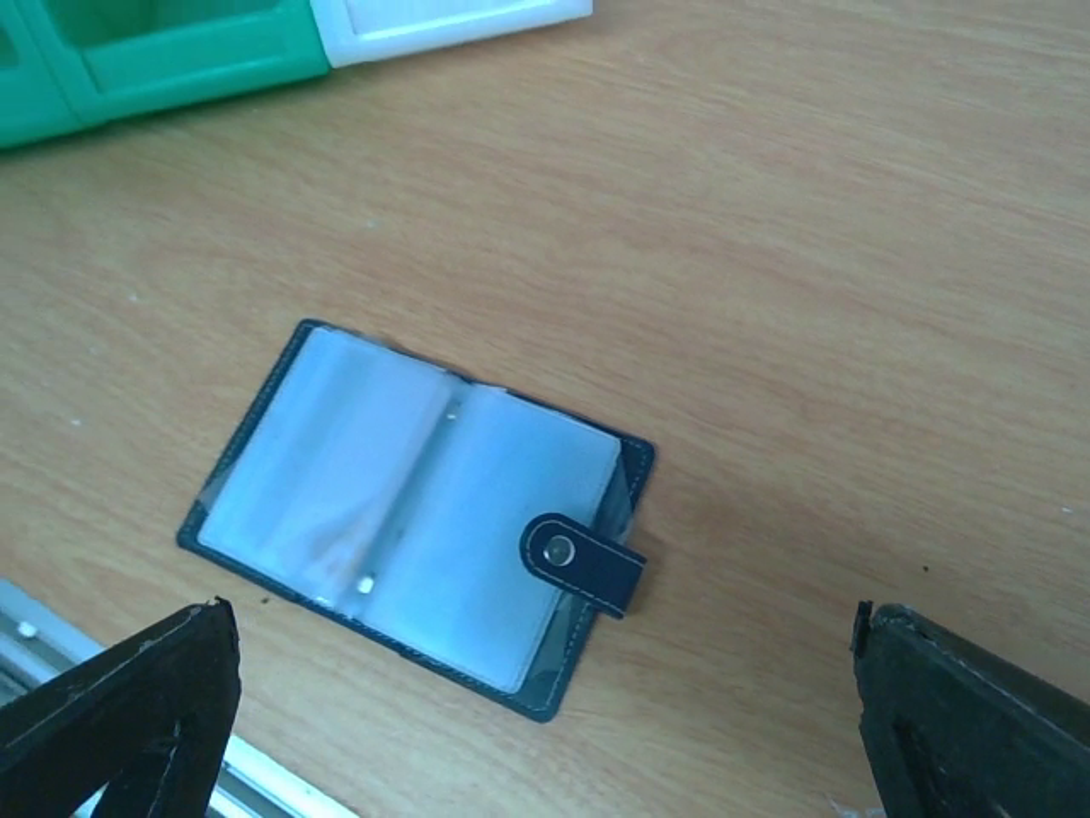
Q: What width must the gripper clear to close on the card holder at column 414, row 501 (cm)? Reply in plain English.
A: Around 10.0 centimeters, I'd say.
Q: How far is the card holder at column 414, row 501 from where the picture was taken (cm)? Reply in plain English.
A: 24.4 centimeters from the camera.
